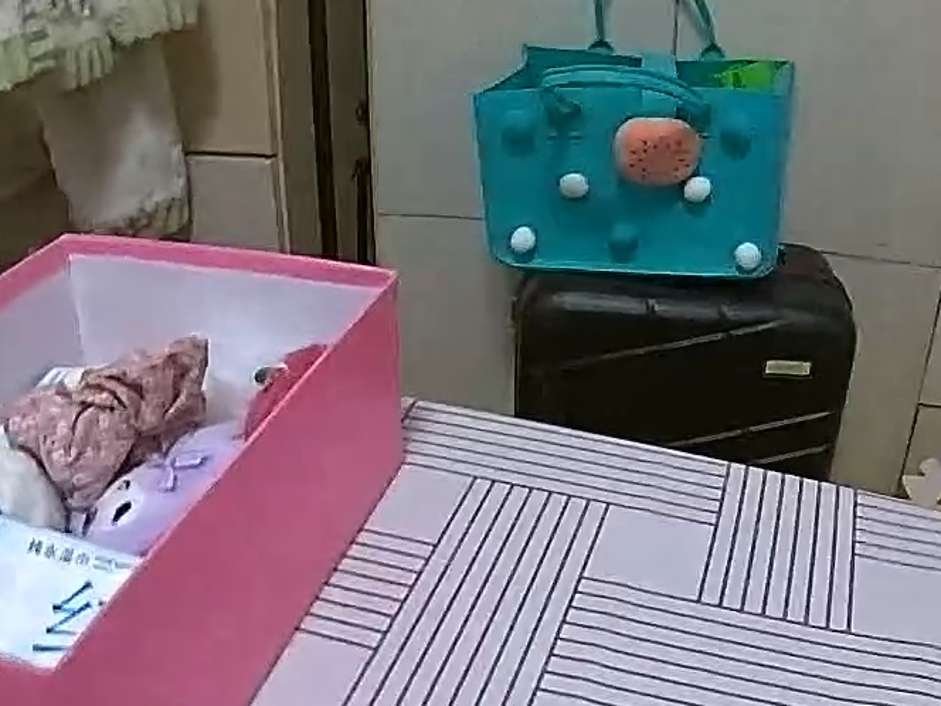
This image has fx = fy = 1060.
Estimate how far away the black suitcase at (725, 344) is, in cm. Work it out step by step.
True span ~ 34.9 cm
Opposite edges: (514, 304), (851, 369)
Apparent span = sqrt((851 - 514)**2 + (369 - 304)**2) = 343 px
Depth = focal length * true span / apparent span = 1060 * 34.9 / 343 = 107.9 cm
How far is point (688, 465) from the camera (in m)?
0.56
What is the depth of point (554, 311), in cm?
103.8
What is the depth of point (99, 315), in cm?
55.1
